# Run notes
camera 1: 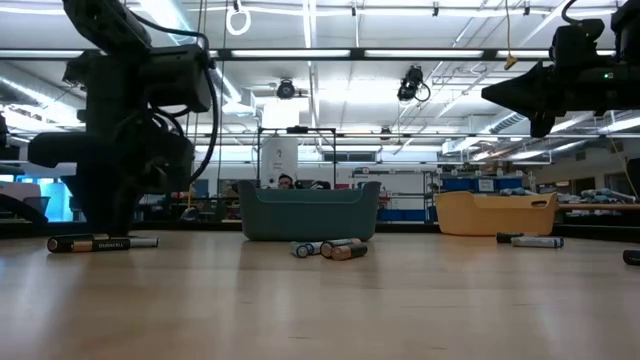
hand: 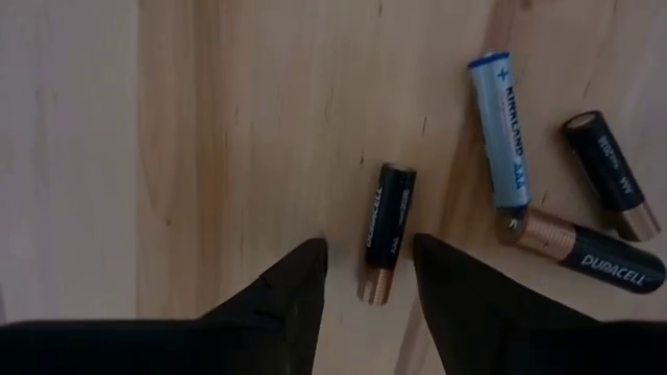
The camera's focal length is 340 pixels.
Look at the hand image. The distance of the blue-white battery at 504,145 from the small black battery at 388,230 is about 1.6 inches.
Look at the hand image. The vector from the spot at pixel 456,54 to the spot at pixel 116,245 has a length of 4.6 inches.
